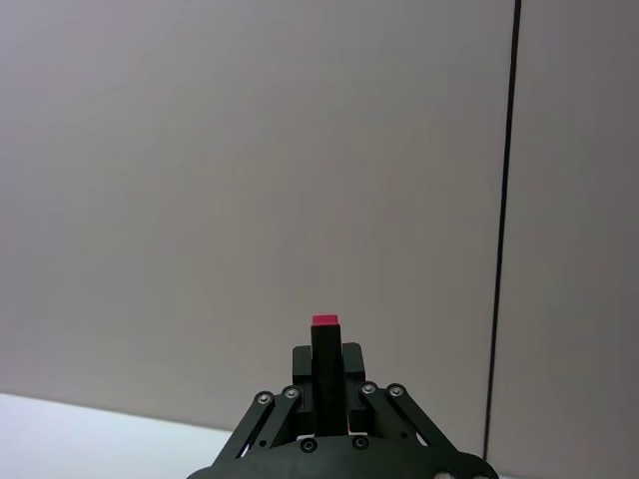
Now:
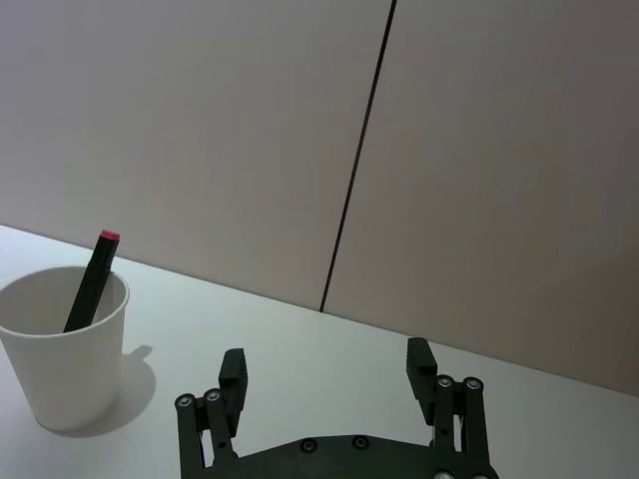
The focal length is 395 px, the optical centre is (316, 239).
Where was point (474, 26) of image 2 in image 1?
[633, 93]
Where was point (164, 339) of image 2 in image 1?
out of view
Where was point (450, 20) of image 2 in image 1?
[595, 95]
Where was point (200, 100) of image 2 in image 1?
[291, 241]
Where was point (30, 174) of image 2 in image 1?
[128, 338]
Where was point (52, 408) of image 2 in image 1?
out of view
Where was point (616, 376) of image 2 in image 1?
out of view
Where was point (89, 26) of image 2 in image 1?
[165, 191]
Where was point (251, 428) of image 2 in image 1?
out of view
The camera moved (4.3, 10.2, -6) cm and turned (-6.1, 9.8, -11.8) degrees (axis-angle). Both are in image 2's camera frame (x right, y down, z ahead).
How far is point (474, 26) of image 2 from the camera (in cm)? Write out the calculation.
Same point in image 1: (633, 93)
Lens distortion: small
Corrected for the turn = (633, 93) rotated by (6.1, -9.8, 11.8) degrees = (567, 121)
Shift in y = 121 - 26 = 95 px
Pixels from centre = 121 - 239 = -118 px
Depth = (focal length × move down - pixels from centre × move ahead) / shift = (395 × 10.2 - (-118) × (-6)) / 95 = (4029 - 708) / 95 = 3321 / 95 = 35.0 cm
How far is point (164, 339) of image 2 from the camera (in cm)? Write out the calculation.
Same point in image 1: out of view, so can't triangulate
Depth by eye ≈ 43.3 cm
